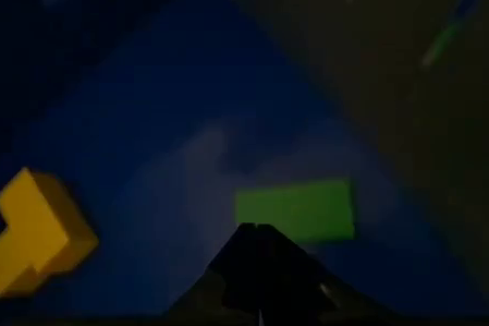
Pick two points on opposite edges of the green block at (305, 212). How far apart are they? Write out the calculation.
Actual size: about 6.1 cm
Endpoints: (235, 220), (354, 208)
Apparent size = sqrt((354 - 235)^2 + (220 - 208)^2) = 120 px
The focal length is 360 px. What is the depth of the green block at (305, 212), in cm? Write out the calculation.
Depth = focal length * actual size / apparent size = 360 * 6.1 / 120 = 18.3 cm
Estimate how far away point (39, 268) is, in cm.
20.2
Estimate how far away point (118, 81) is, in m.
0.244
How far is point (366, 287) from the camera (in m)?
0.178
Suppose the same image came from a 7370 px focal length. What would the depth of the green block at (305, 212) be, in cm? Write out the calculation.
Depth = focal length * actual size / apparent size = 7370 * 6.1 / 120 = 374.6 cm
